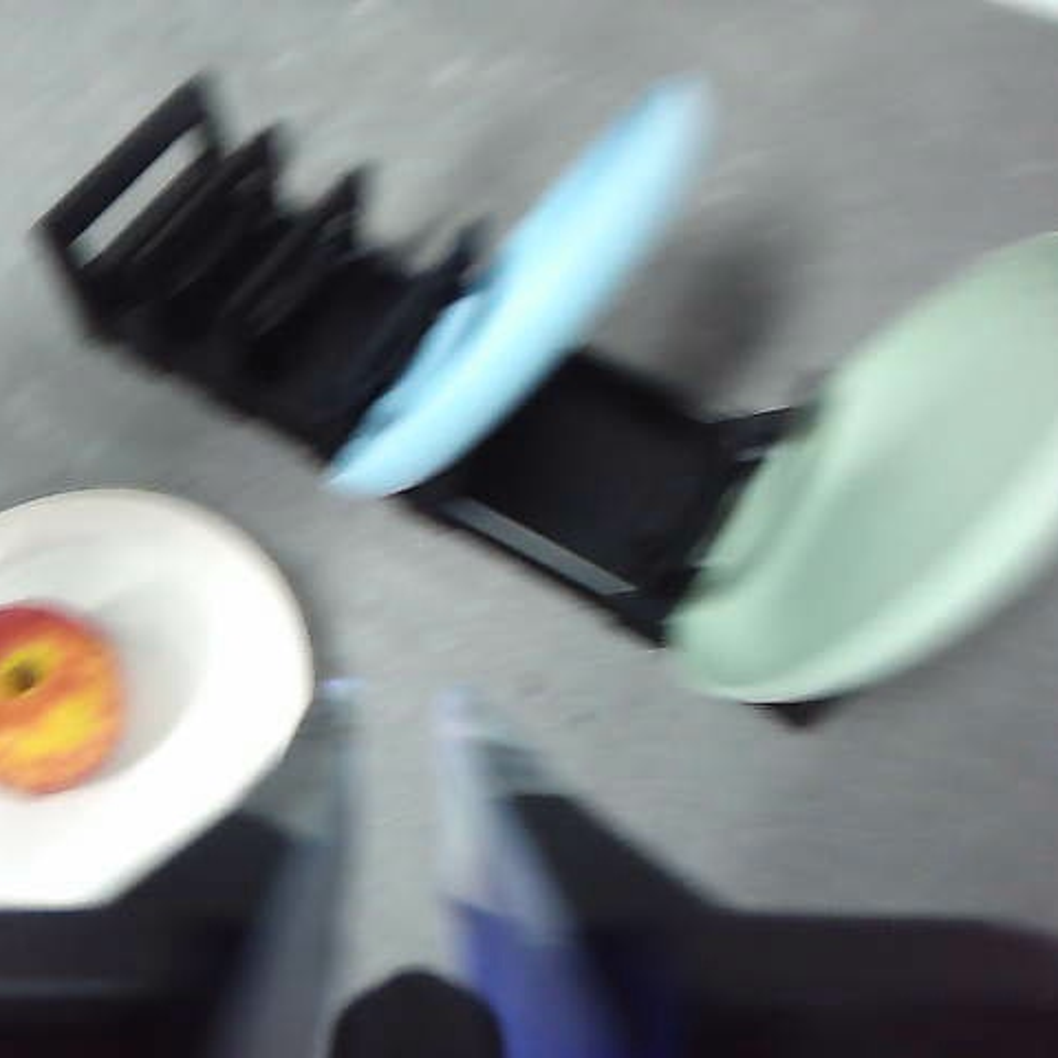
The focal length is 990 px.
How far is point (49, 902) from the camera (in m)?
0.393
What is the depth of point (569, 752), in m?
0.418
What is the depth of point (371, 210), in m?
0.560
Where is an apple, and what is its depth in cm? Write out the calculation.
Location: (27, 693)
Edge pixels: (28, 605), (28, 792)
Size in the image = 792 - 605 = 187 px
Actual size ~ 7.0 cm
Depth = focal length * actual size / size in the image = 990 * 7.0 / 187 = 37.1 cm
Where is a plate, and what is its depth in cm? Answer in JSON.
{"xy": [199, 616], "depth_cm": 44.6}
